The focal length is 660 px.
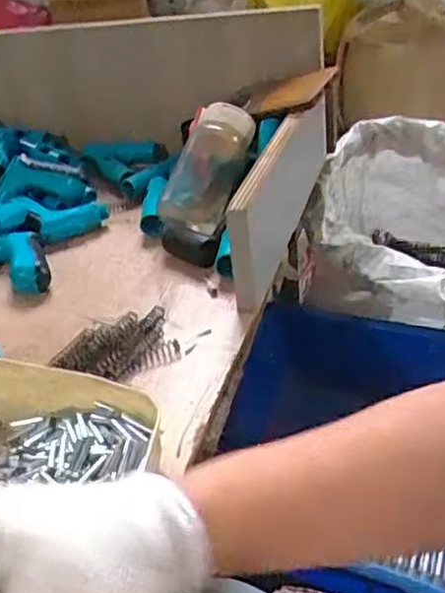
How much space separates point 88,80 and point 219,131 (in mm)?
363

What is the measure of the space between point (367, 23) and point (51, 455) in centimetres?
174.2

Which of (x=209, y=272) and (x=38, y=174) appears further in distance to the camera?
(x=38, y=174)

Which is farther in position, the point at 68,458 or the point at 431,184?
the point at 431,184

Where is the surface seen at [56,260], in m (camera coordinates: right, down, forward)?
(-0.191, -0.041, 0.752)

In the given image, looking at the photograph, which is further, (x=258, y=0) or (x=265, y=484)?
(x=258, y=0)

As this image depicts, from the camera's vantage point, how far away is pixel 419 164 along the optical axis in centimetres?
100.8

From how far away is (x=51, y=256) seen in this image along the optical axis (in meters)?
0.757

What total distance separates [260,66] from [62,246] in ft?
1.346

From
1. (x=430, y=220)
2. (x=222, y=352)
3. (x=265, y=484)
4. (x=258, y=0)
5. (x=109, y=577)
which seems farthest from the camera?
(x=258, y=0)

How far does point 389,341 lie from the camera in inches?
30.27

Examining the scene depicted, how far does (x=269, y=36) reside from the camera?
878 mm

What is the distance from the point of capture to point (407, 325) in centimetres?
76.7

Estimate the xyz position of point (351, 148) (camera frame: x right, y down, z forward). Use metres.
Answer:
(0.194, -0.223, 1.001)

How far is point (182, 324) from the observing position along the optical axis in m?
0.624

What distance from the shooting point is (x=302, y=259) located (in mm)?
1030

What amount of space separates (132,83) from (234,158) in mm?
314

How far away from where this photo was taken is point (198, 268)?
696 millimetres

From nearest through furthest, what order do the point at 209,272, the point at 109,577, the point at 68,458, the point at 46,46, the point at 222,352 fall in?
the point at 109,577, the point at 68,458, the point at 222,352, the point at 209,272, the point at 46,46

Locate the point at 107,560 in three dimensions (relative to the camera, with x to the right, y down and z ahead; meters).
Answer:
(-0.043, 0.098, 0.249)

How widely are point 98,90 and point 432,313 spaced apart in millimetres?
621

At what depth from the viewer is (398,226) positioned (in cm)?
113.7

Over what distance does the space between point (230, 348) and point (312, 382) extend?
243 mm
